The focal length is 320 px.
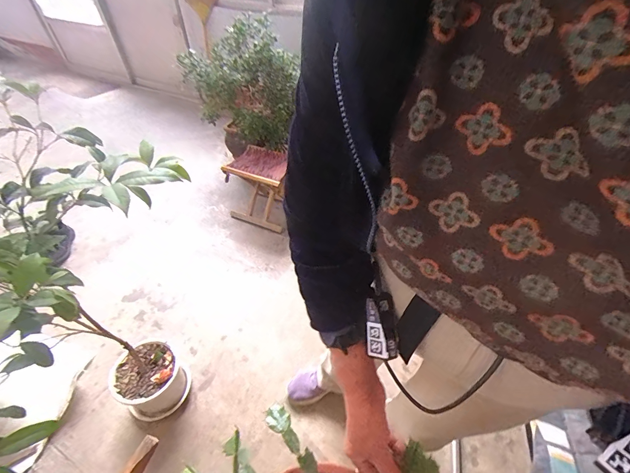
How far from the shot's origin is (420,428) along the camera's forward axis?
0.60 meters

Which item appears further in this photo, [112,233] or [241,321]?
[112,233]

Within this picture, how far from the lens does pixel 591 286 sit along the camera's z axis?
0.15 m

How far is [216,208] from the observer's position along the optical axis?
1751 millimetres

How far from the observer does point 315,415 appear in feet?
3.28

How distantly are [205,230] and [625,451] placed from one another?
1.58 meters

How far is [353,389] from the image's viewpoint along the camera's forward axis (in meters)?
0.37

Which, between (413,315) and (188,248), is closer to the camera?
(413,315)

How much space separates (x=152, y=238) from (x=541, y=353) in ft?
5.41

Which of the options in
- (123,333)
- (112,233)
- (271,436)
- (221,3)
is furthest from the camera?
(221,3)

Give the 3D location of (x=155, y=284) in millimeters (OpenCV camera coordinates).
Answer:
(-685, 204, 1361)

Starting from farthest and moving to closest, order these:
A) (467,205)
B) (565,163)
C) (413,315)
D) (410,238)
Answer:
(413,315) > (410,238) > (467,205) > (565,163)

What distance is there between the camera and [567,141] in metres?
0.13

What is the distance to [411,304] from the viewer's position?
0.34 m

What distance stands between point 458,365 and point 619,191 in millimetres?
251

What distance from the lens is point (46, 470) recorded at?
0.89 m

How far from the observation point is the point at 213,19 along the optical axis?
2.24 metres

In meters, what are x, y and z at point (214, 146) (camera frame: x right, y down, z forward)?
(-0.703, -0.628, 2.222)

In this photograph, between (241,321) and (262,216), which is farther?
(262,216)

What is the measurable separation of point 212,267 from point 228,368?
1.661 feet

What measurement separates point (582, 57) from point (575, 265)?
0.10m

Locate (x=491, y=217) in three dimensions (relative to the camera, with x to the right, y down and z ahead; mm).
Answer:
(96, -11, 172)

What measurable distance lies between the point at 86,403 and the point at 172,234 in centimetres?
83.6
